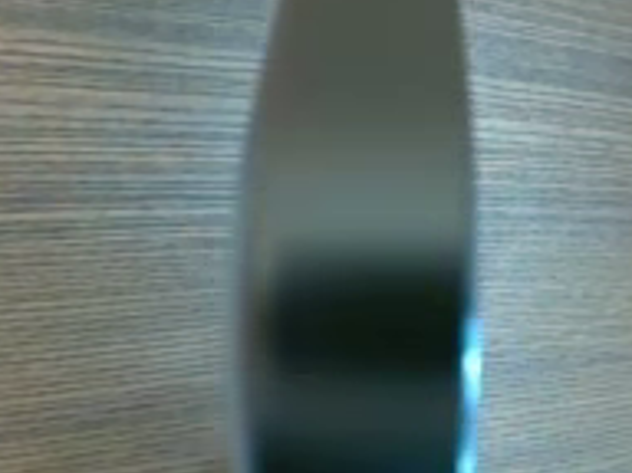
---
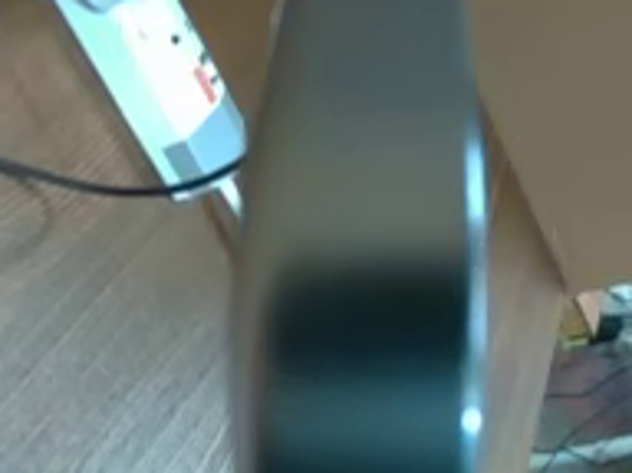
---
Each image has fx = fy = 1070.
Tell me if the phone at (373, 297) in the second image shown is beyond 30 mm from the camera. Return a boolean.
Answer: true
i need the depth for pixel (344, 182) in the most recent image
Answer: ~48 mm
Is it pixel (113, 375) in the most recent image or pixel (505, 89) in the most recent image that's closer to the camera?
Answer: pixel (113, 375) in the most recent image
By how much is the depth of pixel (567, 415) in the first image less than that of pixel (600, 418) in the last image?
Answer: 2012 mm
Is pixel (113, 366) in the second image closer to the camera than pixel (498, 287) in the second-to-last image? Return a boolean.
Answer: false
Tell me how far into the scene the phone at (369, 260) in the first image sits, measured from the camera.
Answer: ~45 mm
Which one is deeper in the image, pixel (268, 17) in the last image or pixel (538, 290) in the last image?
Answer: pixel (538, 290) in the last image
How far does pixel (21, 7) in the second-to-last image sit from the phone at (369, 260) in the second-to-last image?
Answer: ~219 mm
